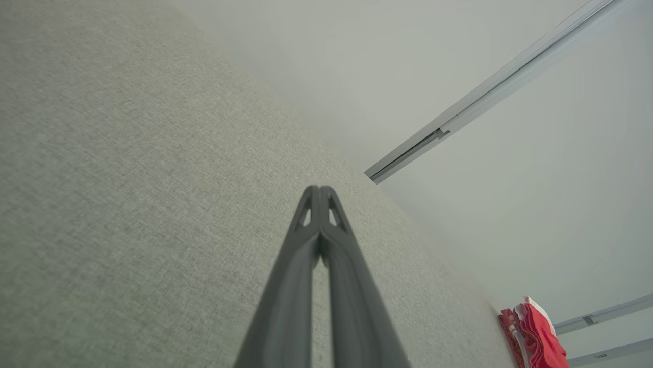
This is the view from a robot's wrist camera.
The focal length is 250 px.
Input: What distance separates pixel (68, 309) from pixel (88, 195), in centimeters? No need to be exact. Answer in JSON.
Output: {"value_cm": 6}
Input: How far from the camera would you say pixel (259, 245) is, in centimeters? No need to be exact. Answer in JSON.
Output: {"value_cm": 20}
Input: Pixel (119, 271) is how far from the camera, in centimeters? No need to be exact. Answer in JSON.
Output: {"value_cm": 13}
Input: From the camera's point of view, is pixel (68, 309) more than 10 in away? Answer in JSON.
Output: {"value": false}
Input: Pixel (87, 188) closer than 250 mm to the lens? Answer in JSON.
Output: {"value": true}
